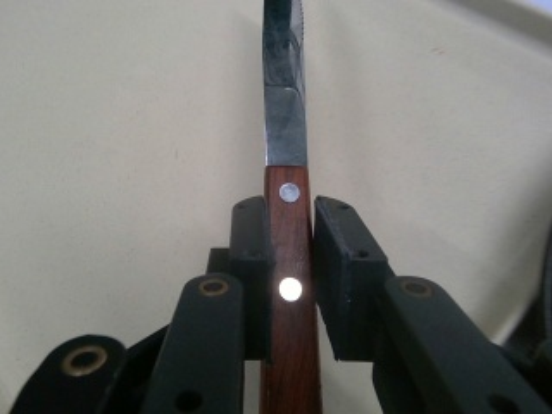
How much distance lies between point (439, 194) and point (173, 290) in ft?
0.36

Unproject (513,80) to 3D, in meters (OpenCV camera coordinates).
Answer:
(0.100, -0.053, 0.163)

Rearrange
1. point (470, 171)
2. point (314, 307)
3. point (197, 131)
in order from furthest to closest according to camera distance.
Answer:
point (197, 131), point (470, 171), point (314, 307)

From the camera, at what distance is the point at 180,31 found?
7.77 inches

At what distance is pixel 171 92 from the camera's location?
0.603 feet

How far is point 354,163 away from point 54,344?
14.2 centimetres

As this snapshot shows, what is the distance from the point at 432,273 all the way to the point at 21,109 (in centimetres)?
21.2

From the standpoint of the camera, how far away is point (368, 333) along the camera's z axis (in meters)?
0.08

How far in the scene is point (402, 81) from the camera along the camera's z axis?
0.555ft

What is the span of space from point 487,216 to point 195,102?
0.13 metres

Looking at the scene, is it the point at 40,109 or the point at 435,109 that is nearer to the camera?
the point at 435,109

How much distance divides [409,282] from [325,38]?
0.14 m

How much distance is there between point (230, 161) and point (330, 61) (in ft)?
0.22

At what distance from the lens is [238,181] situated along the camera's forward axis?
0.531 feet

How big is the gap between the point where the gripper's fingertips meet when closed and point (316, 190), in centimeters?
4.7

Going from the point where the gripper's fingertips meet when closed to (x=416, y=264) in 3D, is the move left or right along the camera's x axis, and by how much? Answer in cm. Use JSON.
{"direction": "right", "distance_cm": 4.9}

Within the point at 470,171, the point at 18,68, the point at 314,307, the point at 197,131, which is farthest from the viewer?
the point at 18,68

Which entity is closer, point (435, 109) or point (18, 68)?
point (435, 109)

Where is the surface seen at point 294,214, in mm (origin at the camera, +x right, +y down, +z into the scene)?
(4, 2, 94)

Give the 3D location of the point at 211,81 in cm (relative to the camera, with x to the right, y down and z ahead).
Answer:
(-3.2, -6.2, 18.3)

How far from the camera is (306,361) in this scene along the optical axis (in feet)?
0.27

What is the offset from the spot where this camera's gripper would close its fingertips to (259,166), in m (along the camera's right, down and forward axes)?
(-0.010, -0.024, 0.051)

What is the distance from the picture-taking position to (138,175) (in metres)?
0.17

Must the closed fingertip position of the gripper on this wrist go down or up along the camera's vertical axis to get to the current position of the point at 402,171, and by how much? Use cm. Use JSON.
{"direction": "up", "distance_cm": 2.1}

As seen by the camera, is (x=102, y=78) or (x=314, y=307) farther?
(x=102, y=78)

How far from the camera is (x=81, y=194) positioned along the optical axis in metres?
0.17

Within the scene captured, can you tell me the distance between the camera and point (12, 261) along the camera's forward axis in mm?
159
